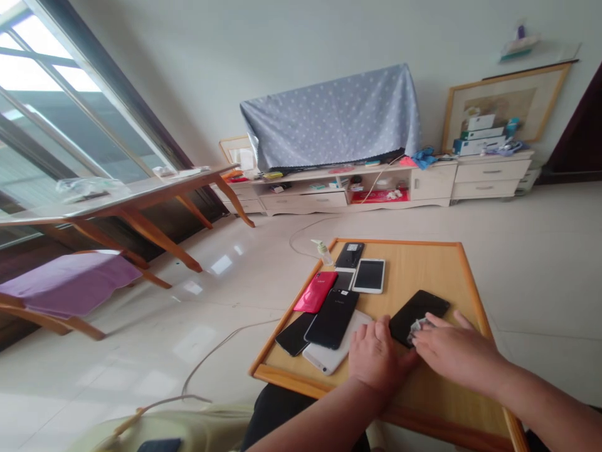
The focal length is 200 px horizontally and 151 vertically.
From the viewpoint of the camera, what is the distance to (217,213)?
2.945 m

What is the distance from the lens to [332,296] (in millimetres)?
486

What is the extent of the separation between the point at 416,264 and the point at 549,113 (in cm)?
195.7

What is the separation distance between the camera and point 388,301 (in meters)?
0.438

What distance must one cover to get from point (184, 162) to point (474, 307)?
2.923 meters

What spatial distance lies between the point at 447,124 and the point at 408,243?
5.347ft

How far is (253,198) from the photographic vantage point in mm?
2378

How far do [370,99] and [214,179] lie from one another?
4.864 feet

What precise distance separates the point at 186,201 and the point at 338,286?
2343mm

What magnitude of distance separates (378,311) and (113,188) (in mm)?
2289

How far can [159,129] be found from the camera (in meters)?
2.345

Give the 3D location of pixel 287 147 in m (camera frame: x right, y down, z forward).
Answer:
(-0.099, -0.922, 1.881)

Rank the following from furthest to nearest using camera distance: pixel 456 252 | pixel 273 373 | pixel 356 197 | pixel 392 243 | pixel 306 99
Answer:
1. pixel 356 197
2. pixel 306 99
3. pixel 392 243
4. pixel 456 252
5. pixel 273 373

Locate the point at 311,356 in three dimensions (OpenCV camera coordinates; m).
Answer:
(0.022, 0.339, 0.384)

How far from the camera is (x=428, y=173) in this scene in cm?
145.3

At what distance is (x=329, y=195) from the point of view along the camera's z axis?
1875mm

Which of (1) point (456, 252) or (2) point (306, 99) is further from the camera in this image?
(2) point (306, 99)

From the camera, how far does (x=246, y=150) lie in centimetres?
487.1

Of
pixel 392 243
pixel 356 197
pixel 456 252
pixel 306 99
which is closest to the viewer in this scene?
pixel 456 252

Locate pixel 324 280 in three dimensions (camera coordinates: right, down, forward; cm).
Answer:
(7.0, 20.5, 55.4)

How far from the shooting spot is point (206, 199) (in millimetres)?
2805

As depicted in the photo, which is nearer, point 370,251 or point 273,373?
point 273,373
